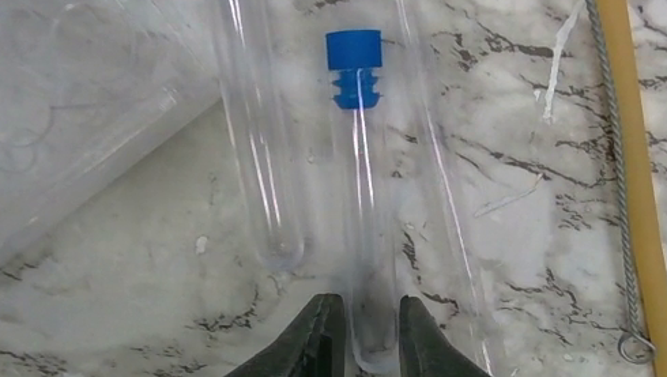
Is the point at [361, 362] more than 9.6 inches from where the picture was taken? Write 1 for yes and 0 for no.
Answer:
0
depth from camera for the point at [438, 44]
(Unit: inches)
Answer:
5.6
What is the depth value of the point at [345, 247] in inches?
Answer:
5.9
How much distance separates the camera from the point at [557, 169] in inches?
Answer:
5.8
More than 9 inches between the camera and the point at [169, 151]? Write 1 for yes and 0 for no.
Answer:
0
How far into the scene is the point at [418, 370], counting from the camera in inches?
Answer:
3.6
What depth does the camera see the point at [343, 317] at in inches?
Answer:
5.8
